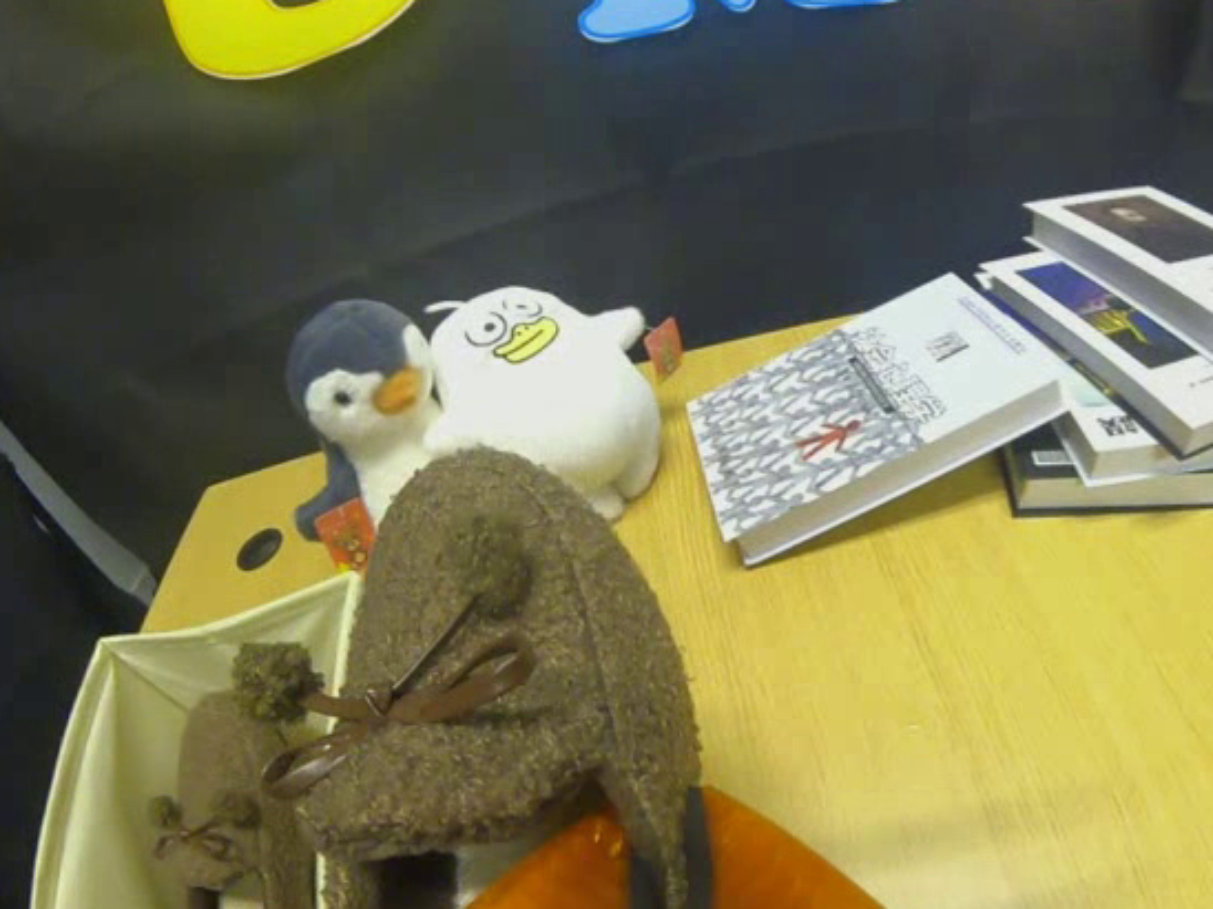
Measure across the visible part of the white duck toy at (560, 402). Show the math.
Real size ≈ 14.6 cm
Edge pixels: (440, 399), (655, 406)
Size in pixels = √((655 − 440)² + (406 − 399)²) = 215 px
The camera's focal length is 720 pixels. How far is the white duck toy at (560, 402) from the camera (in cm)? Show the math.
Distance = focal length × real size / size in pixels = 720 × 14.6 / 215 = 48.9 cm
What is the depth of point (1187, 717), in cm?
30.0
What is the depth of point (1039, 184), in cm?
64.8
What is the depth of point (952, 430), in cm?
40.5
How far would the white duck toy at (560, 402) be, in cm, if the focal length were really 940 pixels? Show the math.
Distance = focal length × real size / size in pixels = 940 × 14.6 / 215 = 63.8 cm
